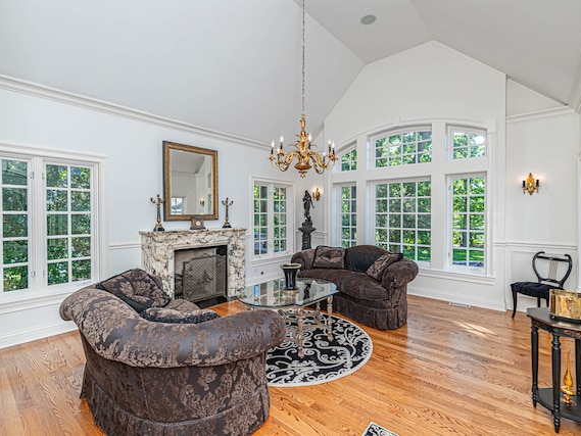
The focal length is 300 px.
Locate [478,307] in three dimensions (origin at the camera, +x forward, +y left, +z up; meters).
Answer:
(4.96, -3.11, -1.49)

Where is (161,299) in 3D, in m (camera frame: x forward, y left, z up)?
(3.48, 1.48, -0.94)

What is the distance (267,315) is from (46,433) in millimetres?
1810

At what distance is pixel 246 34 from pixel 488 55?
3.61m

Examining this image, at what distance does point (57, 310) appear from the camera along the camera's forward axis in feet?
12.9

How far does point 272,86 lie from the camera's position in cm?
546

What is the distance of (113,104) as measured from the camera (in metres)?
4.28

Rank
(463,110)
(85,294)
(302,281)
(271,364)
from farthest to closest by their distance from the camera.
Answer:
1. (463,110)
2. (302,281)
3. (271,364)
4. (85,294)

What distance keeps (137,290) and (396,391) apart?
2.82 metres

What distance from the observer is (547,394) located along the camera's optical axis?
7.93 ft

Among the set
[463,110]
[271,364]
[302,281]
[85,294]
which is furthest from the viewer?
[463,110]

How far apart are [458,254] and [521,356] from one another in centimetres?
243

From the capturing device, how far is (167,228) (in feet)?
16.3

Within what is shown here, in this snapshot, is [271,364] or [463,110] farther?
[463,110]

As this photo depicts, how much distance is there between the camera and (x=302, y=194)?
749 centimetres

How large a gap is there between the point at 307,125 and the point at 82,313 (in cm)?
572

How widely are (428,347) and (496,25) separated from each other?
3.85 m

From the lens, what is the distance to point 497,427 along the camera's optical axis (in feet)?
7.14

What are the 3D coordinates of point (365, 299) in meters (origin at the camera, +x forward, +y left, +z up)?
(4.16, -1.03, -1.13)

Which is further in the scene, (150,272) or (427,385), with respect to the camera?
(150,272)

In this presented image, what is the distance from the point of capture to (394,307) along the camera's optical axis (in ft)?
13.2

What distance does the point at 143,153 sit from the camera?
4.70 metres

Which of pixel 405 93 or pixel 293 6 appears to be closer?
pixel 293 6
